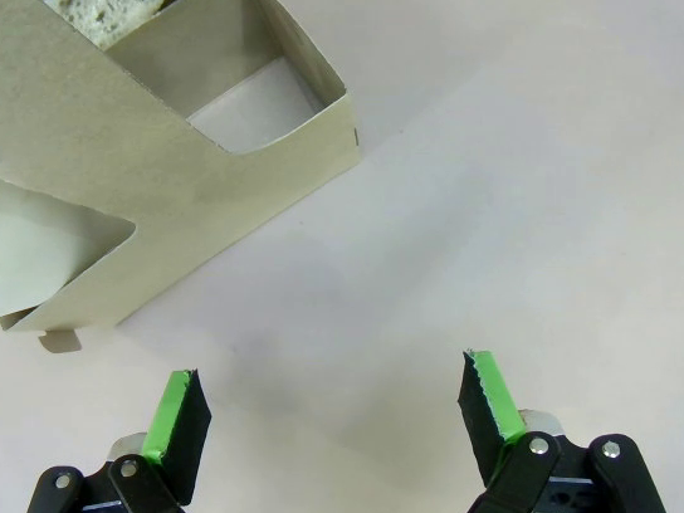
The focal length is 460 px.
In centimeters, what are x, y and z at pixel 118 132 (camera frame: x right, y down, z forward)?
(-6.3, -3.5, 11.5)

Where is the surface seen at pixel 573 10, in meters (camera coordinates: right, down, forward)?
(0.157, -0.164, 0.247)

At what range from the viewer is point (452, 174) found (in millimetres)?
245

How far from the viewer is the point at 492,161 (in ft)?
0.798

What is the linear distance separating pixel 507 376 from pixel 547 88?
170mm

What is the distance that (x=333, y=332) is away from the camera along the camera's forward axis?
242mm

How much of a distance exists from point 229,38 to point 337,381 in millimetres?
194

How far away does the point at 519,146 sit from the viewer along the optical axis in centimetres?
24.3

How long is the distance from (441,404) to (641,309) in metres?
0.131

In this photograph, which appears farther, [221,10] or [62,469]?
[221,10]

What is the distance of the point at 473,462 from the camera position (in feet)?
0.749

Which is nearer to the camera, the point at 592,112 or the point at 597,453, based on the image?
the point at 597,453

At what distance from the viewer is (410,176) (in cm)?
24.7

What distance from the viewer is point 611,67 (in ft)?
0.792

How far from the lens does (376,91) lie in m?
0.253

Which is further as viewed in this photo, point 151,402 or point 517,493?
point 151,402

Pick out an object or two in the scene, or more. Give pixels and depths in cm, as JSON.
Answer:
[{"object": "carrier", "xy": [174, 196], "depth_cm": 16.5}]

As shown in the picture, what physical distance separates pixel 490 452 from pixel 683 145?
254 millimetres
